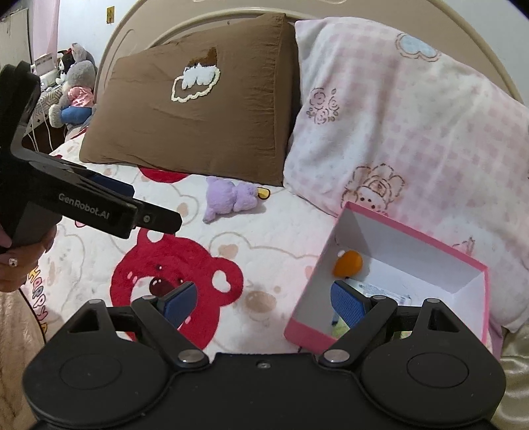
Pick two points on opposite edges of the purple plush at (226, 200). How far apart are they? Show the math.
True size ~ 9.6 cm
Edges: (206, 199), (257, 203)
Size in pixels = sqrt((257 - 206)**2 + (203 - 199)**2) = 51 px
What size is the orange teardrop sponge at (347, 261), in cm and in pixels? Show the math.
True size ~ 4.2 cm
Edges: (347, 250), (347, 277)
Size in pixels = 277 - 250 = 27 px
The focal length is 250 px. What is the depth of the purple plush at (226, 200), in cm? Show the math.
Depth = focal length * true size / size in pixels = 250 * 9.6 / 51 = 47.1 cm
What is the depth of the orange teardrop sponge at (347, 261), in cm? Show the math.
Depth = focal length * true size / size in pixels = 250 * 4.2 / 27 = 38.9 cm
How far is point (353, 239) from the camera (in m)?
0.40
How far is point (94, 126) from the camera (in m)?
0.55
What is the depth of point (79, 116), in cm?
81.8
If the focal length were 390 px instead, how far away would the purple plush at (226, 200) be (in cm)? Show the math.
Depth = focal length * true size / size in pixels = 390 * 9.6 / 51 = 73.4 cm
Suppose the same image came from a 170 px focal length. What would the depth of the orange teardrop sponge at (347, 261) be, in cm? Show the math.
Depth = focal length * true size / size in pixels = 170 * 4.2 / 27 = 26.4 cm
